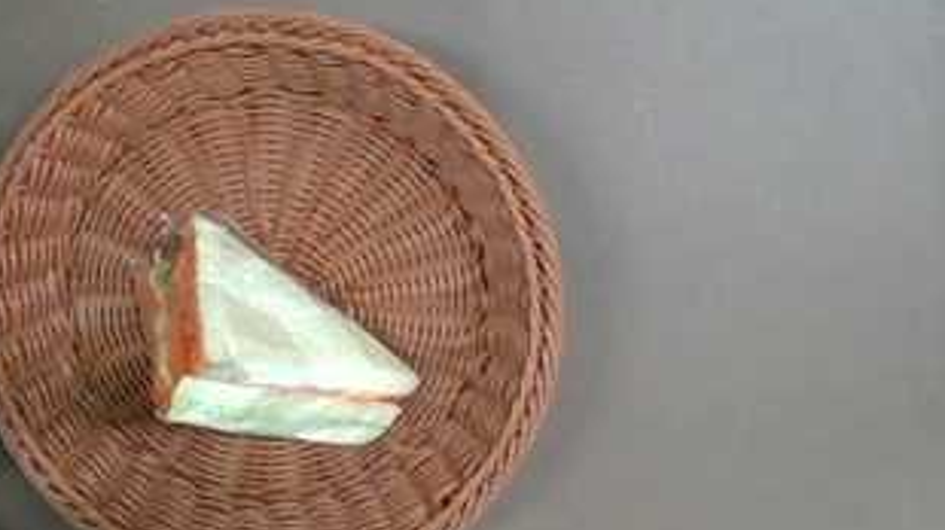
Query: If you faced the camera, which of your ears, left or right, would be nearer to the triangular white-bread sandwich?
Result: right
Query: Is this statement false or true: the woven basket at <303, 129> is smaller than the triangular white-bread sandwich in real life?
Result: false
